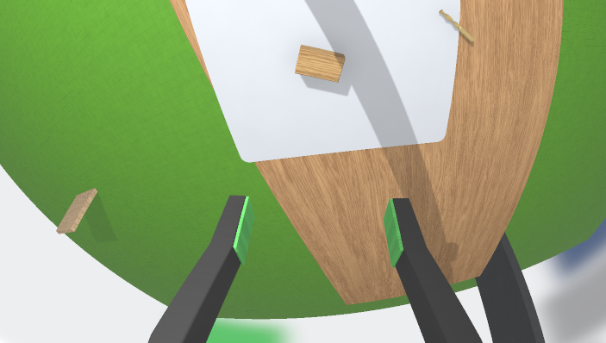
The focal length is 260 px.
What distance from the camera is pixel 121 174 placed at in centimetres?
185.2

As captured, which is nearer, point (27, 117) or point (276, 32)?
point (276, 32)

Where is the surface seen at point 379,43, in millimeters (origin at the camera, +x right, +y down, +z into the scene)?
(105, -179, 323)

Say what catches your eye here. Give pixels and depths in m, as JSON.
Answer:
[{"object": "block", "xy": [320, 63], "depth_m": 0.328}]

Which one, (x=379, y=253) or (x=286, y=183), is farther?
(x=379, y=253)

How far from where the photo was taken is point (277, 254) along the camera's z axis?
2.561m

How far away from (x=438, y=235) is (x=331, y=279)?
1.287 feet

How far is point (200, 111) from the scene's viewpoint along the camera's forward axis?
1449 millimetres

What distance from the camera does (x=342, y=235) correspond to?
64.7 centimetres

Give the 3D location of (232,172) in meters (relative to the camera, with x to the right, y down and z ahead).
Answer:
(-0.496, 0.010, 1.785)

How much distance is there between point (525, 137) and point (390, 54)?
1.210 ft

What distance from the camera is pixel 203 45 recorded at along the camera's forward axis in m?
0.331

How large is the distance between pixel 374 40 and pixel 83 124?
7.104 feet

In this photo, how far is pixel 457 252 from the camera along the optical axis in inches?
28.80

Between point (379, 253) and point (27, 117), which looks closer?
point (379, 253)

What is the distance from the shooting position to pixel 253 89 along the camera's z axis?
381 millimetres

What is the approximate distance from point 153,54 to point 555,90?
2.599 metres

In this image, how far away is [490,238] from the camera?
67.9 centimetres
